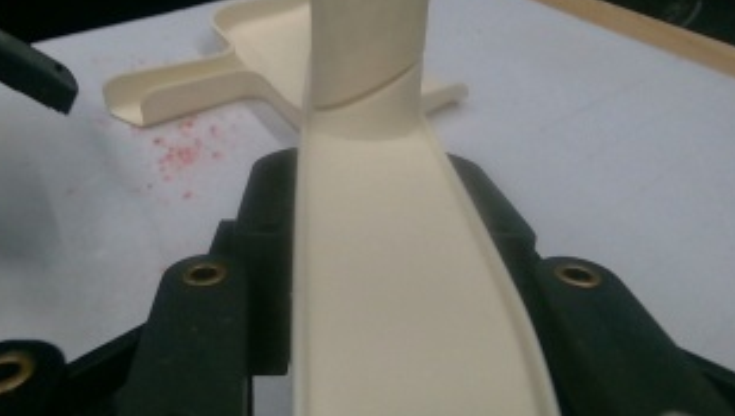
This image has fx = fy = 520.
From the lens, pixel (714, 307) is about 21.2 centimeters away.
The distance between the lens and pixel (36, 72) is 19.4 centimeters.
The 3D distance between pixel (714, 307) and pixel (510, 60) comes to 20.3 centimeters.
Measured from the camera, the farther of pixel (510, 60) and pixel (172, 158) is pixel (510, 60).
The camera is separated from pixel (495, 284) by 7.5 centimeters.
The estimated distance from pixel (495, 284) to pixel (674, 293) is 17.6 centimeters.
